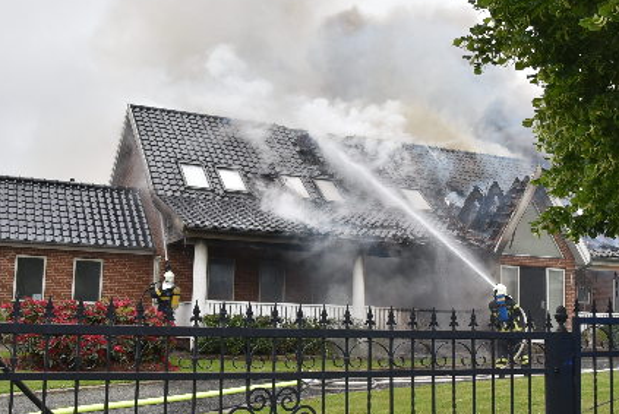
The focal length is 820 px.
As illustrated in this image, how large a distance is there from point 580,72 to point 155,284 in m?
14.6

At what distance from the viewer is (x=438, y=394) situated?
11281mm

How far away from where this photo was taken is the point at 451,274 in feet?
71.9

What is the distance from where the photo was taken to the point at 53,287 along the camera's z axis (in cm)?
2004

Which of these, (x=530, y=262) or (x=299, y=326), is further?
(x=530, y=262)

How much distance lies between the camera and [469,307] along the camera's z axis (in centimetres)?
2197

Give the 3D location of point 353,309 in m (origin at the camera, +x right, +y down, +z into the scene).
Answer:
(1.10, 2.55, 20.40)

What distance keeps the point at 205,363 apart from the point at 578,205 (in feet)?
27.8

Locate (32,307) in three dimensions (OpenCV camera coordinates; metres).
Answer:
(-4.99, 1.83, 15.31)

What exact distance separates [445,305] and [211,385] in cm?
1051

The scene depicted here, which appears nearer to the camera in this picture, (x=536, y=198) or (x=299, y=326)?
(x=299, y=326)

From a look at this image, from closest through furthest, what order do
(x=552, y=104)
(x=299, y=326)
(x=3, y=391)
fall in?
(x=299, y=326) < (x=552, y=104) < (x=3, y=391)

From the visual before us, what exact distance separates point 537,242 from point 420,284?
4294 mm

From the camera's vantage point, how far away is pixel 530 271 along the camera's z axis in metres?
23.5

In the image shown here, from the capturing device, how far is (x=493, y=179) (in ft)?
92.5

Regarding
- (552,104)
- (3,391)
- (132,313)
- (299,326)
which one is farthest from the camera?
(132,313)

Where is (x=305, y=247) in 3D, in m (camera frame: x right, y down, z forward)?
(-0.10, 1.04, 20.87)

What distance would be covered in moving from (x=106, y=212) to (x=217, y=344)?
7.76 metres

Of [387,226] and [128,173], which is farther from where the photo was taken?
[128,173]

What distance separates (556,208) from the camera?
828 centimetres

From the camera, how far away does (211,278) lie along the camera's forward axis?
2081 centimetres

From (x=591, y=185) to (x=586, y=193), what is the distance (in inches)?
9.8

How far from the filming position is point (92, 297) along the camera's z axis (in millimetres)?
20591
